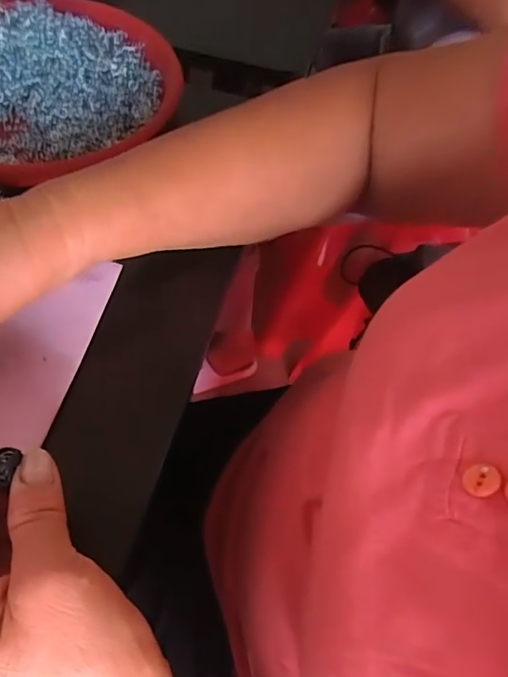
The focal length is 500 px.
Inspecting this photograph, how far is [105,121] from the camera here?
1.309ft

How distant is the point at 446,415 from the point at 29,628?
0.175 metres

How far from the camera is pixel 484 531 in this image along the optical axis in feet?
0.602

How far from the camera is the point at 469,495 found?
0.193m

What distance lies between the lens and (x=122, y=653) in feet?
0.532

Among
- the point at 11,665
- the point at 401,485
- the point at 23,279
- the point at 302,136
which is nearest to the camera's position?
the point at 11,665

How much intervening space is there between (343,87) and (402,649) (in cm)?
29.6

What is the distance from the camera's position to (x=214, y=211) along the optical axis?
0.307 meters

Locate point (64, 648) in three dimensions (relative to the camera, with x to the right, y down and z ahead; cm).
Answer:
(-6.5, 10.7, 15.1)

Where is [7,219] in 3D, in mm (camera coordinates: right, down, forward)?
(-123, -57, 237)

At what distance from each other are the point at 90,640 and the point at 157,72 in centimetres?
44.4

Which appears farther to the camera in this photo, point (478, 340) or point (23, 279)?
point (23, 279)

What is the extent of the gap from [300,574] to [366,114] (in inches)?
10.20

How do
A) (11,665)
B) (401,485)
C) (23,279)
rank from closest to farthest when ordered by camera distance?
1. (11,665)
2. (401,485)
3. (23,279)

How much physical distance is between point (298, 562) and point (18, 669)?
145 millimetres

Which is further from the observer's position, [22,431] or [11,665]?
[22,431]

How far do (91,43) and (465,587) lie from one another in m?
0.449

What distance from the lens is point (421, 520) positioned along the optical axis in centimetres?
19.8

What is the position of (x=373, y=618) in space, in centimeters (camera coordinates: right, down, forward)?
(4.2, 10.3, 18.2)

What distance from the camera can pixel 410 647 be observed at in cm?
17.2

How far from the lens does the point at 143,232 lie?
0.924ft

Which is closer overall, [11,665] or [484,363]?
[11,665]

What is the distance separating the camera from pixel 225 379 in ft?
3.752
